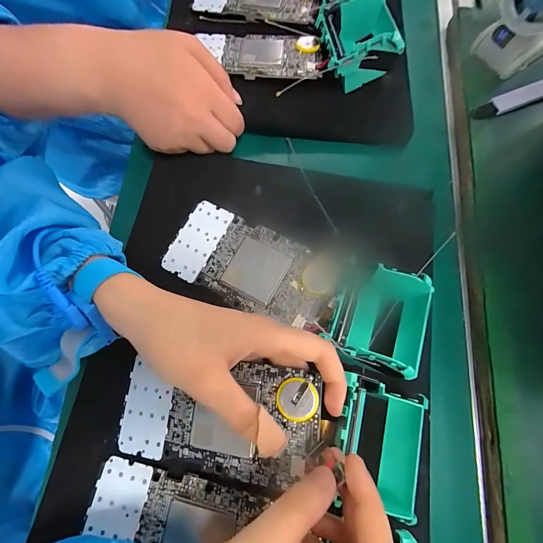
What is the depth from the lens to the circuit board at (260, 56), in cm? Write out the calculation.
Edges: (200, 41), (319, 44)
True size parallel to the image plane ≈ 11.5 cm
Size in the image = sqrt((319 - 200)^2 + (44 - 41)^2) = 119 px
Focal length ≈ 300 px
Distance from the camera = focal length * true size / size in the image = 300 * 11.5 / 119 = 29.0 cm
